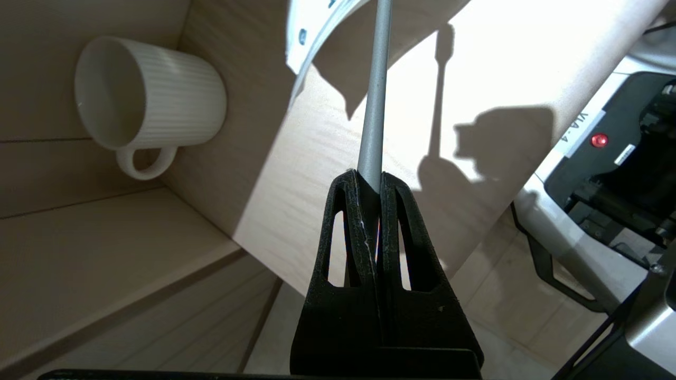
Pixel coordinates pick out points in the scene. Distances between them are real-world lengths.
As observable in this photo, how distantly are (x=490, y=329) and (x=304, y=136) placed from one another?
96.9 centimetres

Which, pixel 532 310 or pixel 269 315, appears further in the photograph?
pixel 269 315

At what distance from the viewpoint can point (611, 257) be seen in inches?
25.78

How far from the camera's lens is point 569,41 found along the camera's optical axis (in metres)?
0.225

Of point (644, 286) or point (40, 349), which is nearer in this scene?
point (40, 349)

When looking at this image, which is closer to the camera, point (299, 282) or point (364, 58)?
point (364, 58)

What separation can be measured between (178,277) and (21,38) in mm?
215

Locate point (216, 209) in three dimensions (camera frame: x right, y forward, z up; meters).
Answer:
(-0.133, 0.377, -0.016)

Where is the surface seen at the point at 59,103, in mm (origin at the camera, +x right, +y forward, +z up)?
(-240, 293, 79)

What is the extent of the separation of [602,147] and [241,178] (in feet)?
2.141

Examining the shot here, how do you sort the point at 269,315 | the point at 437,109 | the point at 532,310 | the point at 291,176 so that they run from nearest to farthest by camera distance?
1. the point at 437,109
2. the point at 291,176
3. the point at 532,310
4. the point at 269,315

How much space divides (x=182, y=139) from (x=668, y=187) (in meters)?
0.820

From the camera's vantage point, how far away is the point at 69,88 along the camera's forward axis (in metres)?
0.293

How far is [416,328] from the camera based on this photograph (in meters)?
0.076

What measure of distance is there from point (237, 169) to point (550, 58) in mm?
285

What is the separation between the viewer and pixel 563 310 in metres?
0.929

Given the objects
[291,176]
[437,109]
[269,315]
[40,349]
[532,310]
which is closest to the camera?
[40,349]

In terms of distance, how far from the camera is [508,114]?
0.249m

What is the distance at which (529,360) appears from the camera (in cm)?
99.3

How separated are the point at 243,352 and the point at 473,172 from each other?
143.6cm

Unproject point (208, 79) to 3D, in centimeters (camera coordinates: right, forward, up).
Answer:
(-12.1, 32.1, 10.8)

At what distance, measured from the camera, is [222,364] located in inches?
49.69

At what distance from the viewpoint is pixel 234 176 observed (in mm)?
358
